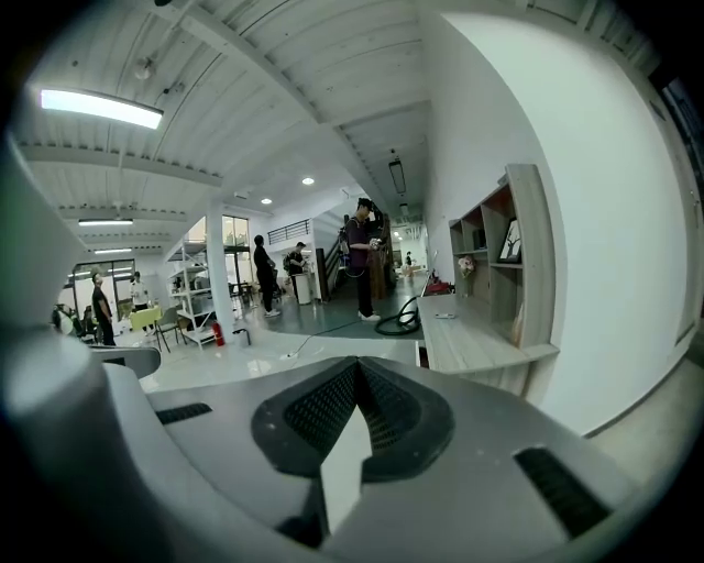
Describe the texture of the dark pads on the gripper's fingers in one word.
Dotted
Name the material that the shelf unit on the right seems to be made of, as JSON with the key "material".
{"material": "wood"}
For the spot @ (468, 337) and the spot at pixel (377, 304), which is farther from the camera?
spot at pixel (377, 304)
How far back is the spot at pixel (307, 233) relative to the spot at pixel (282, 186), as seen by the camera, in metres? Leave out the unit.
1.06
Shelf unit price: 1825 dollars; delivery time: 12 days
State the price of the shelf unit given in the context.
1825 dollars
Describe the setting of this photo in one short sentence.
It is a large indoor room with white walls, a high ceiling and several people standing around.
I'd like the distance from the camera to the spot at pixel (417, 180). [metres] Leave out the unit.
3.29
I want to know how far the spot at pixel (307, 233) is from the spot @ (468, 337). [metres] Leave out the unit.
4.57
